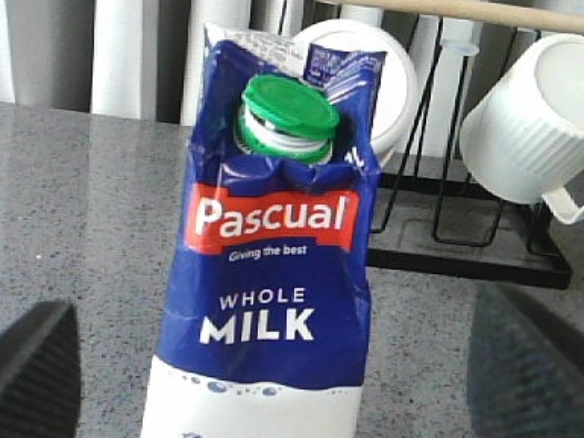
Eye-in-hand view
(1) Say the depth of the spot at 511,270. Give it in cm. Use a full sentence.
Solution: From the viewpoint of this photo, the spot at 511,270 is 51.9 cm away.
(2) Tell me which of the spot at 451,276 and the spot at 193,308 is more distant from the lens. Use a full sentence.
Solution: Looking at the spot at 451,276 and the spot at 193,308, the one further back is the spot at 451,276.
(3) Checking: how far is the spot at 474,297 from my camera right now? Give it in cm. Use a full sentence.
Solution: The spot at 474,297 appears at a camera distance of 49.7 cm.
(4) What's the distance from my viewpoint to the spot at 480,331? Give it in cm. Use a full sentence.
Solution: The distance from the camera to the spot at 480,331 is 11.5 cm.
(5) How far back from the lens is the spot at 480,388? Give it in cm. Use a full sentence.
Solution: Measured from the camera, the spot at 480,388 is 11.7 cm away.
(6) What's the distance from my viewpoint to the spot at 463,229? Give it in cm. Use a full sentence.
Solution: As far as I can tell, the spot at 463,229 is 56.5 cm from the camera.
